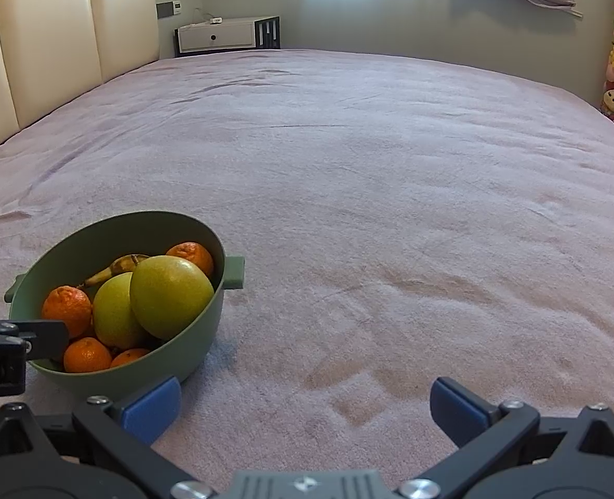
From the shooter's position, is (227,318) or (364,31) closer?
(227,318)

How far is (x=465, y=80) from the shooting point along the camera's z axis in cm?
113.1

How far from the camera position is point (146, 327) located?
27.2 centimetres

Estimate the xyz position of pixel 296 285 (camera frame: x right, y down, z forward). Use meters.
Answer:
(-0.011, 0.035, 0.383)

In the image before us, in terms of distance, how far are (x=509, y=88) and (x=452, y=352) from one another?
117.7 centimetres

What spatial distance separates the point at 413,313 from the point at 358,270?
0.078 meters

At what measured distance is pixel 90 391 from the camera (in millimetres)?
224

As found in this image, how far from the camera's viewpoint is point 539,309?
34.1cm

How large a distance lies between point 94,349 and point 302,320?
0.185 meters

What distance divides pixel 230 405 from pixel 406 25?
231.9 centimetres

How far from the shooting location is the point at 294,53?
1.461m

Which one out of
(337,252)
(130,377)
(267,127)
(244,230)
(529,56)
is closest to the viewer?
(130,377)

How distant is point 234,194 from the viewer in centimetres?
53.4

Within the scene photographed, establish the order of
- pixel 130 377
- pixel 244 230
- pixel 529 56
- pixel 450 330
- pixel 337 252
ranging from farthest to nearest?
pixel 529 56 → pixel 244 230 → pixel 337 252 → pixel 450 330 → pixel 130 377

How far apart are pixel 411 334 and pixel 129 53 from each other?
171.0cm

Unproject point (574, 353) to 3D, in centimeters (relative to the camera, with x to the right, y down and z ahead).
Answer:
(25.3, 9.1, 29.3)

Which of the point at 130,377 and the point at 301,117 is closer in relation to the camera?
the point at 130,377

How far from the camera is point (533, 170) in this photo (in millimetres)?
603

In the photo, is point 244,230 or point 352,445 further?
point 244,230

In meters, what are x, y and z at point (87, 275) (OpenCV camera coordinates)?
(-0.223, 0.022, 0.350)

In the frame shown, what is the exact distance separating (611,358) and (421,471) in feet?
0.762

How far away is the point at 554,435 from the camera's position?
0.070 m

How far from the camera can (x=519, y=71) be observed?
1940 millimetres
